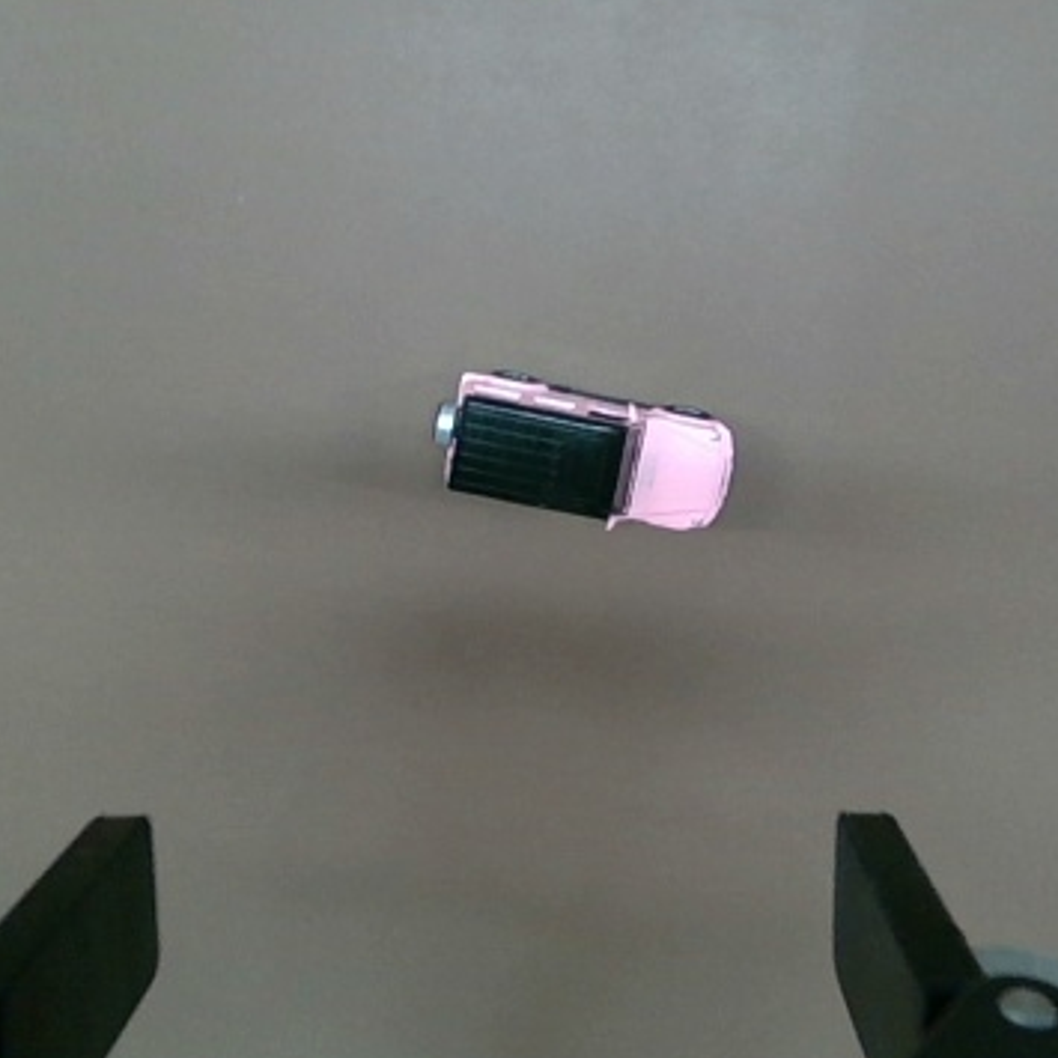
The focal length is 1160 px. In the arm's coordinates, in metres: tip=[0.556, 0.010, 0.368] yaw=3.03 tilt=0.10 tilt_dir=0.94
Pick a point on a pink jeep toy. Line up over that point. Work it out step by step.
Pink jeep toy: at (537, 445)
Going straight down, the gripper lands at: (580, 422)
Gap right in the picture ≈ -0.017 m
Gap up in the picture ≈ -0.008 m
Picture right, in the arm's axes = (cos(yaw), sin(yaw)) = (cos(3.03), sin(3.03)) = (-0.994, 0.111)
Picture up, in the arm's axes = (-sin(yaw), cos(yaw)) = (-0.111, -0.994)
Move = gap right × picture right + gap up × picture up = -0.017 × (-0.994, 0.111) + (-0.008) × (-0.111, -0.994) = (0.018, 0.006) m
Goal = tip + move = (0.556, 0.010) + (0.018, 0.006) = (0.574, 0.016) m
Length of the move = √(0.018² + 0.006²) = 0.019 m
Lined up before the move (within 0.02 m)? 0.019 < 0.02, so yes
